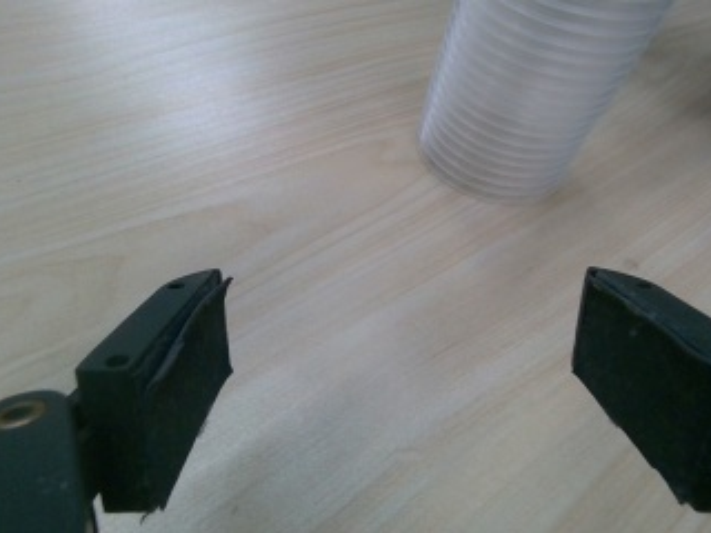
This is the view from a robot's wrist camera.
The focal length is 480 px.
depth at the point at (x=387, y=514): 131 millimeters
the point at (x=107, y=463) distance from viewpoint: 67 millimeters
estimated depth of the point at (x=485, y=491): 138 millimeters
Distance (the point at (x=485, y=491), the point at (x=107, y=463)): 108 millimeters
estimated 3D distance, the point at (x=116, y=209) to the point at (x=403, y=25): 206 millimeters
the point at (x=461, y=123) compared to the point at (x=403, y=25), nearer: the point at (x=461, y=123)
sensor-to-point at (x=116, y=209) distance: 180 millimeters
